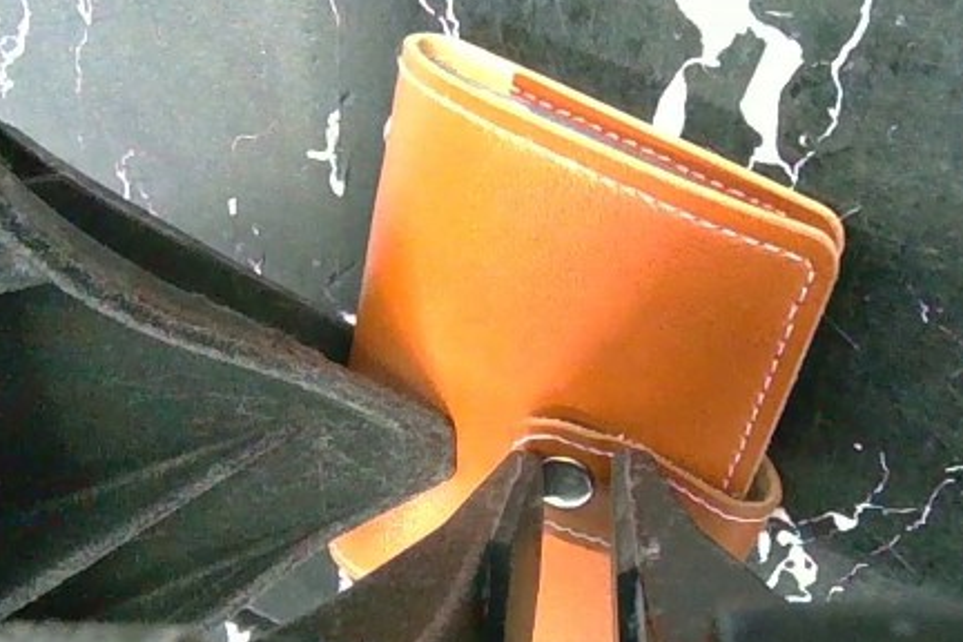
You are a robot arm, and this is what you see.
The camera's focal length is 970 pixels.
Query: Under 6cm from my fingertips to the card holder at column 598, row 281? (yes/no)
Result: Yes.
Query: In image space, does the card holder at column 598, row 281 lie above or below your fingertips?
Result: Above.
